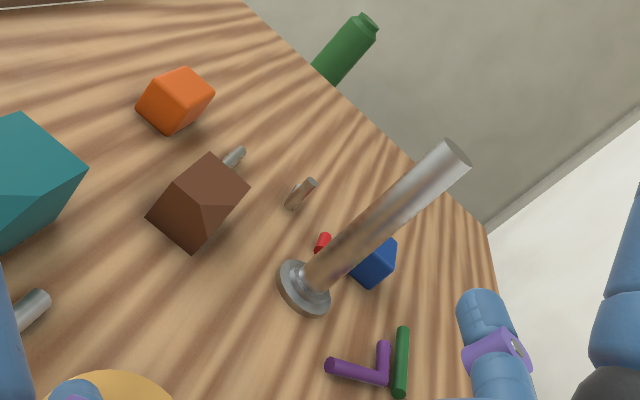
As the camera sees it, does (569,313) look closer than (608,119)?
Yes

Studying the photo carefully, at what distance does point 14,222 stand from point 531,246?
150.9 cm

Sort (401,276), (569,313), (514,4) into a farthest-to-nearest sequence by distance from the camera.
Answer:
(514,4) → (569,313) → (401,276)

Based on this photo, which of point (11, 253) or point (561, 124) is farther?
point (561, 124)

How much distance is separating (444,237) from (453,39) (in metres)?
1.940

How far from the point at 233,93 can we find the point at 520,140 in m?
2.358

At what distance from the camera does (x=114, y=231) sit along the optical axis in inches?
16.05

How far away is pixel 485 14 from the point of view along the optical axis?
8.213ft

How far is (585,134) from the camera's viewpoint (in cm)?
264.7

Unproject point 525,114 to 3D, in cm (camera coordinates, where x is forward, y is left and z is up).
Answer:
(266.7, -111.5, 46.4)

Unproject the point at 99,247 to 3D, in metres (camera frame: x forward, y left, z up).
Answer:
(0.387, 0.174, -0.037)

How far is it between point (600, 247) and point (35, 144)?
1.335 meters

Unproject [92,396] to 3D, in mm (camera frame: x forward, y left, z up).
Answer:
(199, 92, -79)

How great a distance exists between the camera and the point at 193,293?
42.1 cm

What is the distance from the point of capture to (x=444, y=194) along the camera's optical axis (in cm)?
112.8

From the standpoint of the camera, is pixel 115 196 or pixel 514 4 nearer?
pixel 115 196

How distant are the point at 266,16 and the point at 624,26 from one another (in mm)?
1823

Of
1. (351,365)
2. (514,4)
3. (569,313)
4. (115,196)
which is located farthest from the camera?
(514,4)

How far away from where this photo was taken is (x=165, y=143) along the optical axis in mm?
536

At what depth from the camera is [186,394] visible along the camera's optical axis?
35.3cm

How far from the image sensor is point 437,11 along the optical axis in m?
2.543

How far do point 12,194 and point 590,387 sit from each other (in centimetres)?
32.1

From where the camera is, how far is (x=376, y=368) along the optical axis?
0.512 metres
